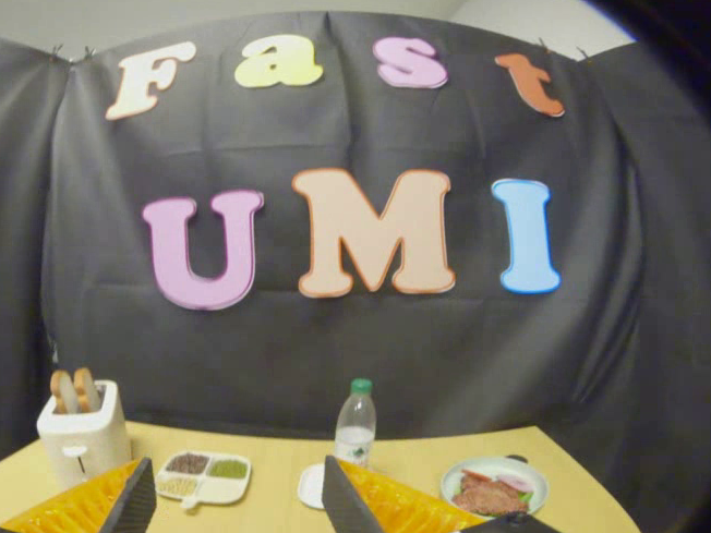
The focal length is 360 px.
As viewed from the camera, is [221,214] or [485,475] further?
[221,214]

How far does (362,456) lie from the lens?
471 mm

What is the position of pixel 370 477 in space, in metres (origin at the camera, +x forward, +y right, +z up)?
(0.112, 0.011, -0.088)

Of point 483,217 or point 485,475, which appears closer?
point 485,475

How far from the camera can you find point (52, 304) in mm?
708

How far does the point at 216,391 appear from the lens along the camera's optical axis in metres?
0.706

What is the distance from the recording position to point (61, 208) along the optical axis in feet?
2.426

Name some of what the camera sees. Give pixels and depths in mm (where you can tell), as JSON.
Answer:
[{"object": "water bottle", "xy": [354, 425]}, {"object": "white toaster", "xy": [83, 433], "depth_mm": 339}]

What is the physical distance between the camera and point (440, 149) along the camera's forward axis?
2.581 feet

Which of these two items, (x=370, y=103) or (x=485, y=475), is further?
(x=370, y=103)

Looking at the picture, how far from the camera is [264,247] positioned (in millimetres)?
745

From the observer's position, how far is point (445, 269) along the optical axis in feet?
2.468

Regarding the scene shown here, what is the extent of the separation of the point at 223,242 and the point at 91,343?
466mm

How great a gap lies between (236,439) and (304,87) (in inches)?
37.27

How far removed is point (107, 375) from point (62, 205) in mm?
573

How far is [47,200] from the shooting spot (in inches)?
29.48

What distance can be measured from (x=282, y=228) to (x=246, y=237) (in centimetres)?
8.1

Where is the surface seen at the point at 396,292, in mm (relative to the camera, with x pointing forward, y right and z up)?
(744, 87, -59)
